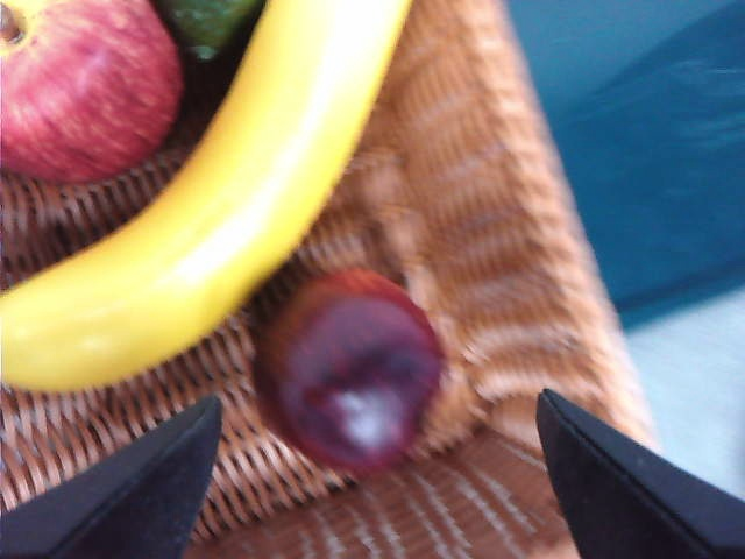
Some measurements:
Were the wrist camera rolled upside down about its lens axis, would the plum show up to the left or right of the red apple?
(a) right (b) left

(b)

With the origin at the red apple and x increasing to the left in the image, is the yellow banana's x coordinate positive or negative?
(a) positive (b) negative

(b)

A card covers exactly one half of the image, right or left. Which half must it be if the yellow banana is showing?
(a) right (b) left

(a)

